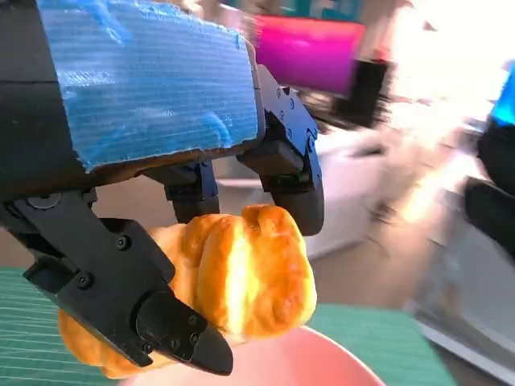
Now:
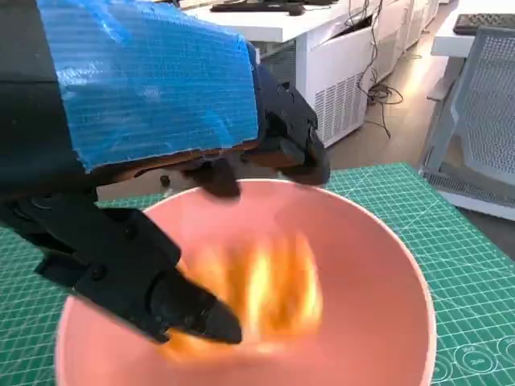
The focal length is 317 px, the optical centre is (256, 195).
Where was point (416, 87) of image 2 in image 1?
[415, 213]
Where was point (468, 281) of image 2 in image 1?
out of view
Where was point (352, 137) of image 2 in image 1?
[350, 249]
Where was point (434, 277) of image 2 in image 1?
out of view
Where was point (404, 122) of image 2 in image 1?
[401, 245]
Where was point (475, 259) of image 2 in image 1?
out of view
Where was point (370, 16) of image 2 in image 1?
[382, 147]
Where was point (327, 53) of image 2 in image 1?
[340, 171]
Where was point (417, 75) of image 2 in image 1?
[417, 202]
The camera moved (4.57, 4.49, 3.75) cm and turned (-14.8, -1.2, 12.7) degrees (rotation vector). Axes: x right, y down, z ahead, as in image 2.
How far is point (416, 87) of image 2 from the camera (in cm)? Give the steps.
Match in image 1: (415, 213)
Lens distortion: small
Corrected for the turn = (415, 213) rotated by (14.8, 1.2, -12.7) degrees = (420, 92)
Parallax in y = 92 - 87 = 5 px, too small to triangulate
Depth by eye ~ 264.4 cm
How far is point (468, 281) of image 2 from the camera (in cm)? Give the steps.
Match in image 1: out of view, so can't triangulate
Depth by eye ~ 28.2 cm
